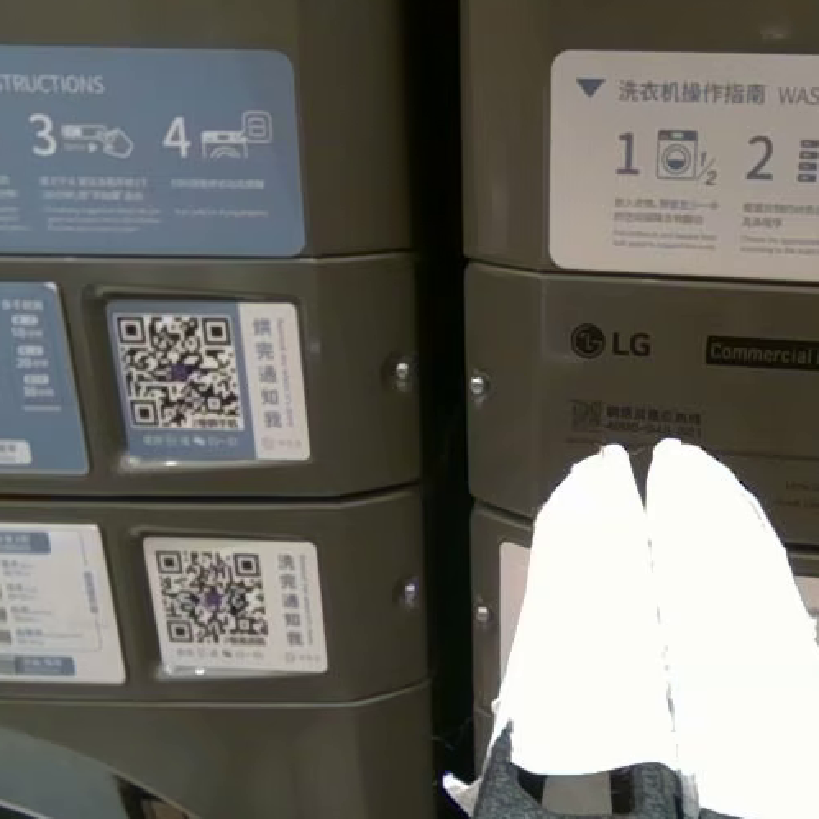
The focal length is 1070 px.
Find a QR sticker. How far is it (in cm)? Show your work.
Position in the image: (232, 588)
Edges: (155, 606), (321, 604)
Size in pixels = √((321 - 155)² + (606 - 604)²) = 166 px
Actual size ≈ 9.7 cm
Depth = focal length × actual size / size in pixels = 1070 × 9.7 / 166 = 62.5 cm
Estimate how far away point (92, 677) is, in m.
0.637
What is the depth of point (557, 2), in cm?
46.3
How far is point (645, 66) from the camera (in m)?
0.464
